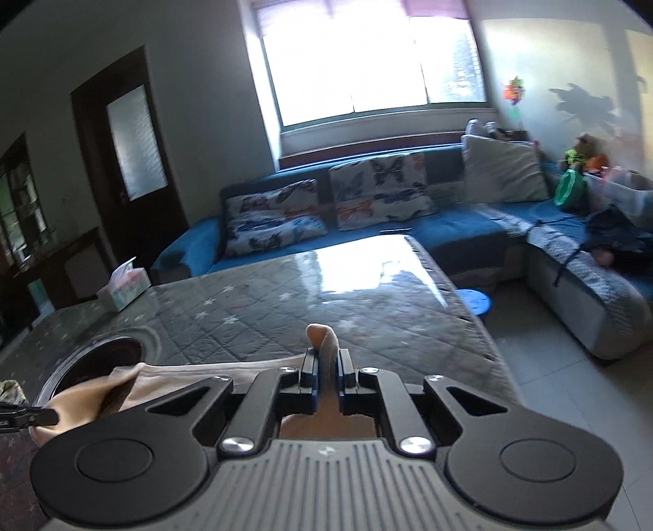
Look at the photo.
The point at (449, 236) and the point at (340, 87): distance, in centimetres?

187 cm

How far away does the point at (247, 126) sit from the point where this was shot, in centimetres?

184 cm

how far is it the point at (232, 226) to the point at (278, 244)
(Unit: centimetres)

37 cm

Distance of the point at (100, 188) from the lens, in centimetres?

202 cm

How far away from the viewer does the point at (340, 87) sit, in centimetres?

234 cm

